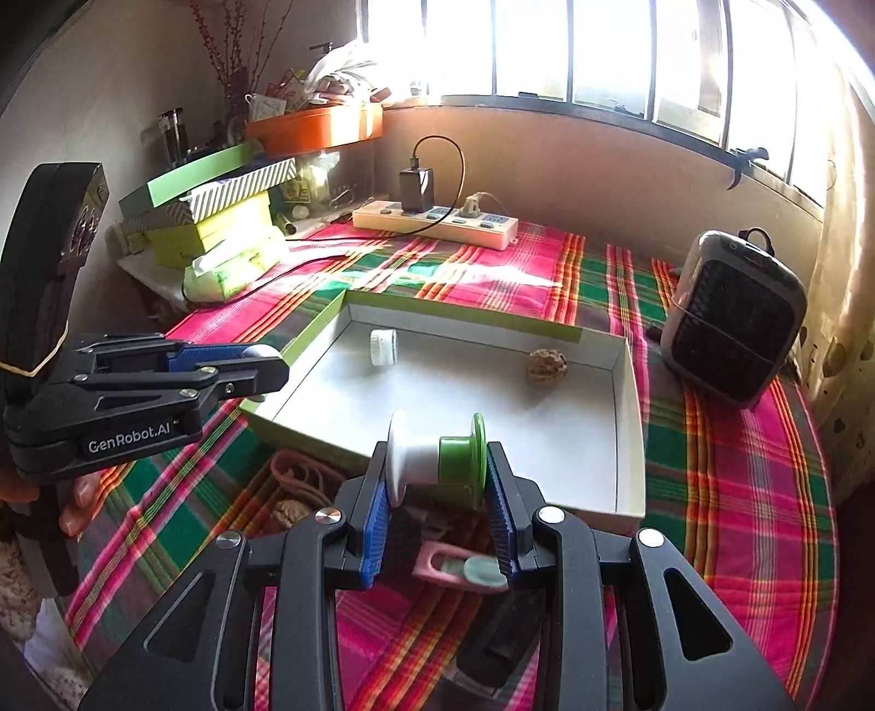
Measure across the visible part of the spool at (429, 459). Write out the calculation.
Real size ≈ 3.0 cm
Edge pixels: (386, 459), (486, 461)
Apparent size = √((486 - 386)² + (461 - 459)²) = 100 px
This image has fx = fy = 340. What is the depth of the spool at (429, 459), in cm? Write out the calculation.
Depth = focal length · real size / apparent size = 340 · 3.0 / 100 = 10.2 cm
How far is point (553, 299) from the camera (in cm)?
32.8
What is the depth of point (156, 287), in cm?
44.0
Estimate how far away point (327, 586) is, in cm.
6.5
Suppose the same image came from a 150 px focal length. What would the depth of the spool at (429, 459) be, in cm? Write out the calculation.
Depth = focal length · real size / apparent size = 150 · 3.0 / 100 = 4.5 cm
